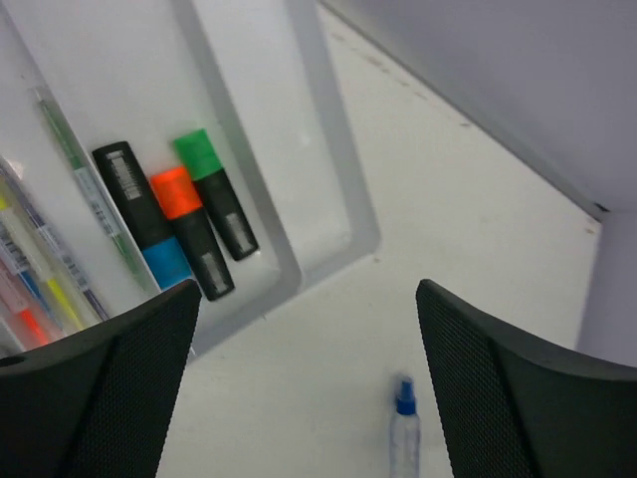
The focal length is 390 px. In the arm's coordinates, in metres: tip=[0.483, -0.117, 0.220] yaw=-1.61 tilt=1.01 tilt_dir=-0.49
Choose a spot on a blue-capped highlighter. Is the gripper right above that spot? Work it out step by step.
Blue-capped highlighter: at (120, 169)
Where the gripper would land: (178, 278)
Error right in the image ≈ -0.041 m
Error up in the image ≈ 0.074 m
Image right, in the arm's axes = (cos(yaw), sin(yaw)) = (cos(-1.61), sin(-1.61)) = (-0.039, -0.999)
Image up, in the arm's axes = (-sin(yaw), cos(yaw)) = (0.999, -0.039)
Move = error right × image right + error up × image up = -0.041 × (-0.039, -0.999) + 0.074 × (0.999, -0.039) = (0.076, 0.038) m
Goal = tip + move = (0.483, -0.117) + (0.076, 0.038) = (0.559, -0.079) m
Distance to move = √(0.076² + 0.038²) = 0.085 m
Lined up (within 0.02 m)? 0.085 ≥ 0.02, so no
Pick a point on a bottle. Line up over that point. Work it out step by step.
Bottle: at (405, 422)
Where the gripper would land: (178, 278)
Error right in the image ≈ 0.250 m
Error up in the image ≈ -0.171 m
Image right, in the arm's axes = (cos(yaw), sin(yaw)) = (cos(-1.61), sin(-1.61)) = (-0.039, -0.999)
Image up, in the arm's axes = (-sin(yaw), cos(yaw)) = (0.999, -0.039)
Move = error right × image right + error up × image up = 0.250 × (-0.039, -0.999) + (-0.171) × (0.999, -0.039) = (-0.181, -0.243) m
Goal = tip + move = (0.483, -0.117) + (-0.181, -0.243) = (0.302, -0.360) m
Distance to move = √((-0.181)² + (-0.243)²) = 0.303 m
Lined up to begin with (within 0.02 m)? 0.303 ≥ 0.02, so no
